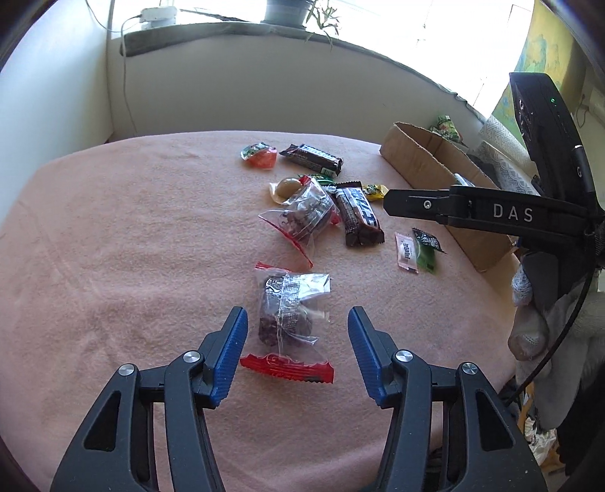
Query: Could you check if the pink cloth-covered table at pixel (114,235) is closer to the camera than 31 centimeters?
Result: Yes.
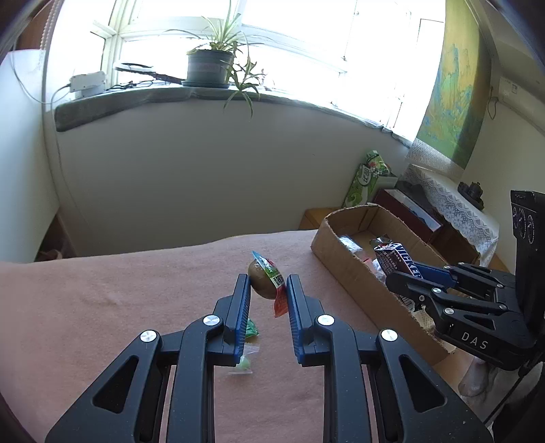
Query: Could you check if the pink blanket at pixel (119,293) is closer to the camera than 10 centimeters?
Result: No.
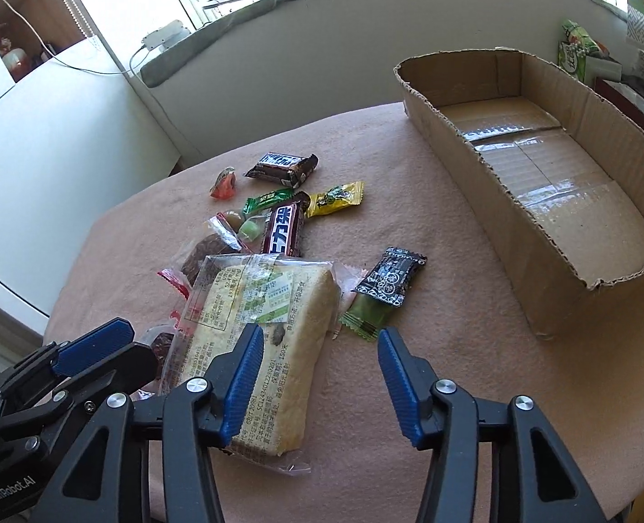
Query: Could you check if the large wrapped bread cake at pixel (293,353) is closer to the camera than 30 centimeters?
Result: Yes.
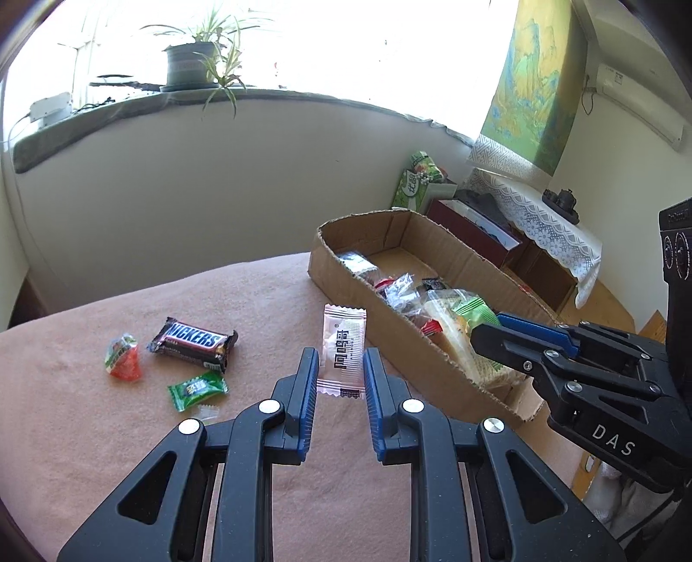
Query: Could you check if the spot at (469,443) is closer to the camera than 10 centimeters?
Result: Yes.
